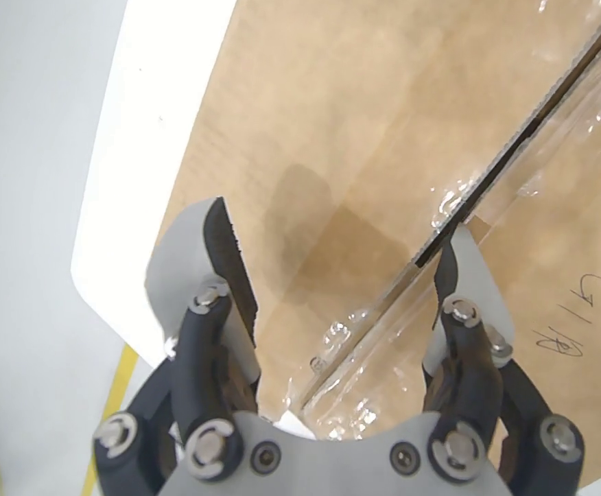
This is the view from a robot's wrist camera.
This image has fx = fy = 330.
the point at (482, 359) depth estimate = 7.4cm
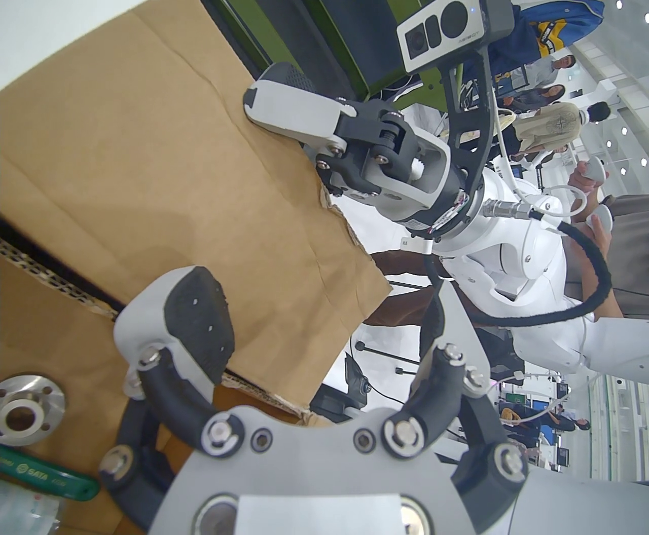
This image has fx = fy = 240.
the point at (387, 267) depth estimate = 115.2cm
